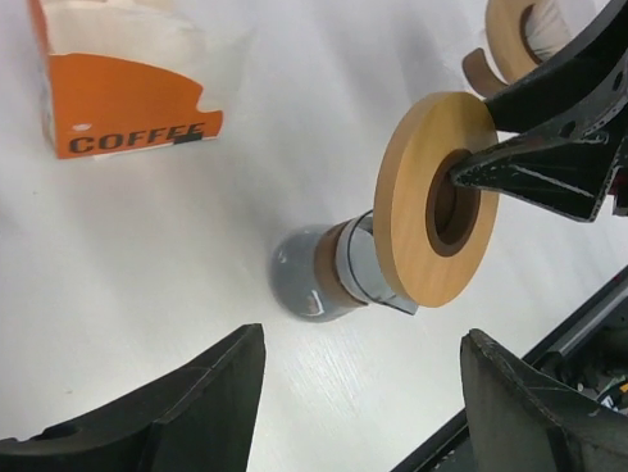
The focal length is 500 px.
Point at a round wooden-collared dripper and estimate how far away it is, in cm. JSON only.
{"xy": [433, 225], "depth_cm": 26.7}
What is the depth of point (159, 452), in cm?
7.6
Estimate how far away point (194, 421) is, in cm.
9.1
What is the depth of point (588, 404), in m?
0.091
